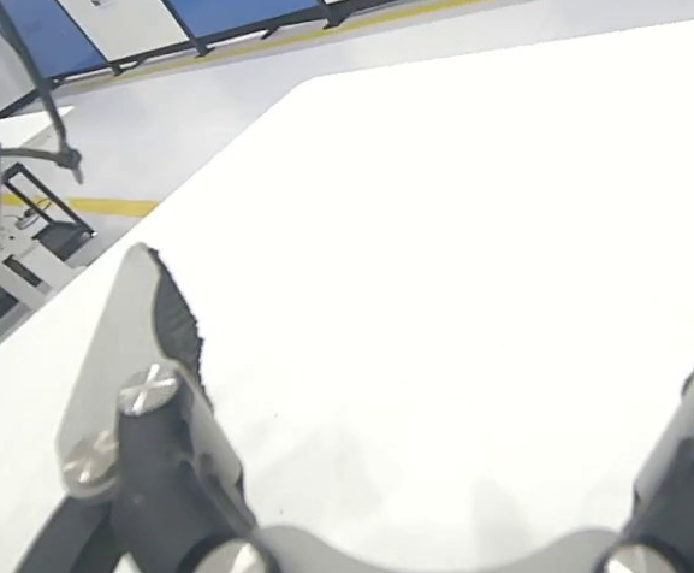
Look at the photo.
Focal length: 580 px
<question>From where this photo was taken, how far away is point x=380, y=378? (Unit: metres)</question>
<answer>0.293 m.</answer>
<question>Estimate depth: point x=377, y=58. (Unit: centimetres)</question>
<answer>213.0 cm.</answer>
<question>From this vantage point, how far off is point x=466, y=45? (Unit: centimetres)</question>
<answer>185.6 cm.</answer>
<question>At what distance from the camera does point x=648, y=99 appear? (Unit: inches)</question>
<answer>12.6 in.</answer>
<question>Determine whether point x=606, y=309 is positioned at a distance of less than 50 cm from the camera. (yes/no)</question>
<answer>Yes.</answer>
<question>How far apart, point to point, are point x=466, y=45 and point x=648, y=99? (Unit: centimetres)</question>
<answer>173.8 cm.</answer>
